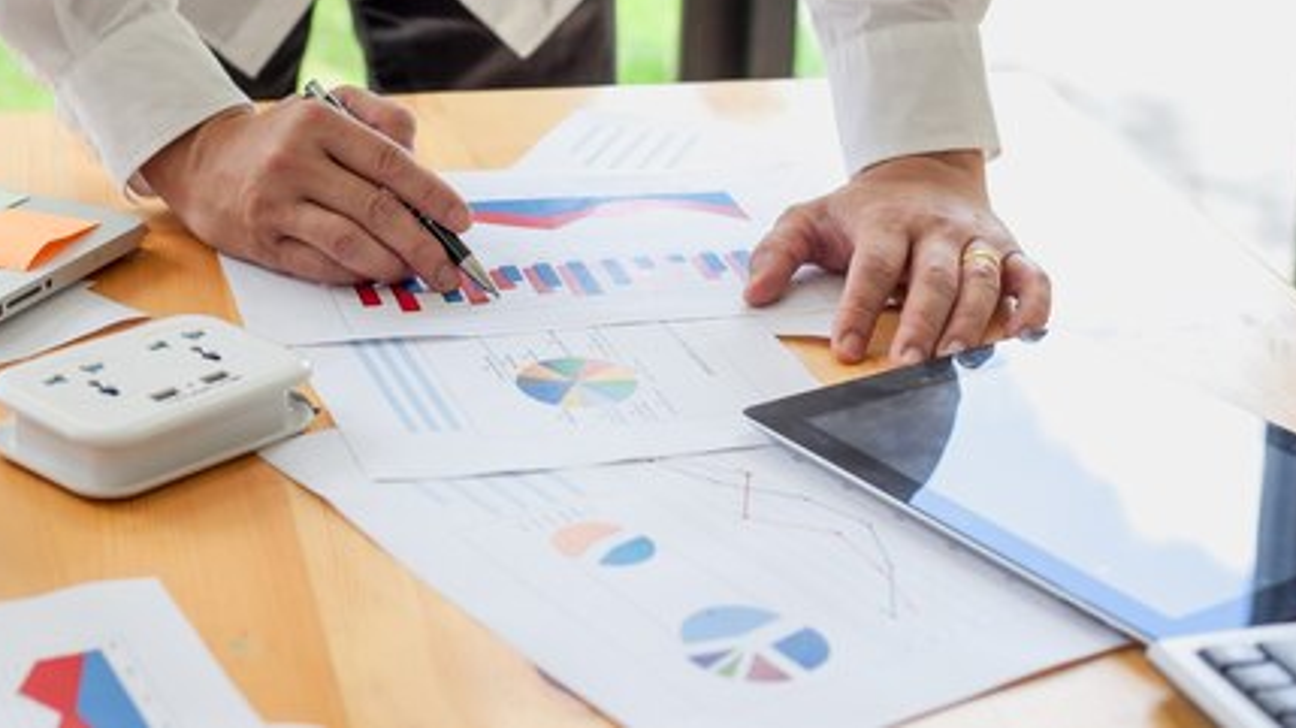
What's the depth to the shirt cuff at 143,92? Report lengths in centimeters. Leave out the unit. 169.4
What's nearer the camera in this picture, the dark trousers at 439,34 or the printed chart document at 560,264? printed chart document
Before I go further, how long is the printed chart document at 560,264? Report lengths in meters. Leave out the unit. 0.280
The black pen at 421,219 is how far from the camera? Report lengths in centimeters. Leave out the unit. 162.2
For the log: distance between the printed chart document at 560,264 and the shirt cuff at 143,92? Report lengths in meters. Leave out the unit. 0.223
